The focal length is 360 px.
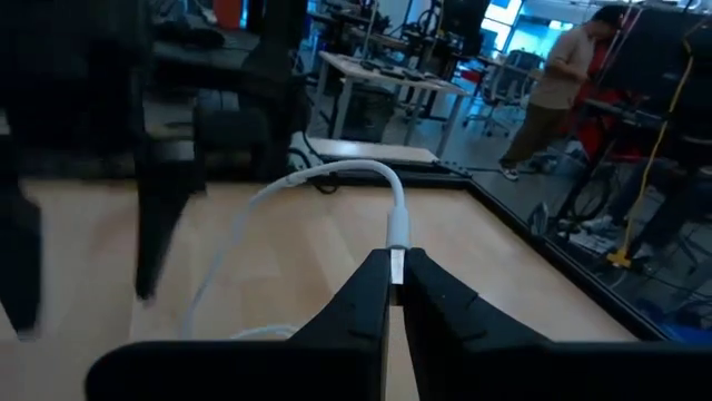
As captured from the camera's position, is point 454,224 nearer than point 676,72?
Yes

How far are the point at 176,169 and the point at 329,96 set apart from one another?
3.321 meters

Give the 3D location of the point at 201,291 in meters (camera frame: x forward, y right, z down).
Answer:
(0.329, -0.145, 0.082)

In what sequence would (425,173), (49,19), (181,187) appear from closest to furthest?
(49,19)
(181,187)
(425,173)

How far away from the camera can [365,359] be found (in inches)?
1.34

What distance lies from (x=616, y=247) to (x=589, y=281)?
236.6 cm

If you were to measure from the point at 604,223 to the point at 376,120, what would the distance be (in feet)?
7.024

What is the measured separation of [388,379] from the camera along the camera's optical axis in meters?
0.297

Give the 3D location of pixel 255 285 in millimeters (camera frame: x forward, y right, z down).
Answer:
(351, -101, 81)

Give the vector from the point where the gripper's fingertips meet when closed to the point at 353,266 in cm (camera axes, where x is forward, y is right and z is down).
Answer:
(30.3, -1.7, 5.5)

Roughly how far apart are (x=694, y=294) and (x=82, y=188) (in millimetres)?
3068

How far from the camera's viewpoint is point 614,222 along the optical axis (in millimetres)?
2615

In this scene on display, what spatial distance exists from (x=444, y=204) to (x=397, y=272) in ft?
1.774

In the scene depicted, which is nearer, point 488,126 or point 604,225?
point 604,225

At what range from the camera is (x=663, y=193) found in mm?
2243

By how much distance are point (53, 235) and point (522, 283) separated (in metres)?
0.529

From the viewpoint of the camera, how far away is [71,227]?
35.8 cm

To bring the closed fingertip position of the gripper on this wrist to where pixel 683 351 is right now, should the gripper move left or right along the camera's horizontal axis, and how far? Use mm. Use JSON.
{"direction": "right", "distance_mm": 20}

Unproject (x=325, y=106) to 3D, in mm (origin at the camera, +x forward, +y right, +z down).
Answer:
(3402, -316, -912)

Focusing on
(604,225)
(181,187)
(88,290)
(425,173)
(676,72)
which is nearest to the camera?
(181,187)

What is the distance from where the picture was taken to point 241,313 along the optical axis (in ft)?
1.044

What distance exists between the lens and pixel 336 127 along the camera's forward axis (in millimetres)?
3131

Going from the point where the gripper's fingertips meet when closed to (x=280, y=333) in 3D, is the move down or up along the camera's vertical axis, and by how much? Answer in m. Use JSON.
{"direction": "down", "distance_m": 0.095}

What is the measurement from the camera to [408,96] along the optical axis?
3.855 m

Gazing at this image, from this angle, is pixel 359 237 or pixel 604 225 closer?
pixel 359 237

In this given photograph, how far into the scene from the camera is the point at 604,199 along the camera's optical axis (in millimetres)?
2777

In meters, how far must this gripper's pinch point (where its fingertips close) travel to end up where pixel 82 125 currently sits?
0.159
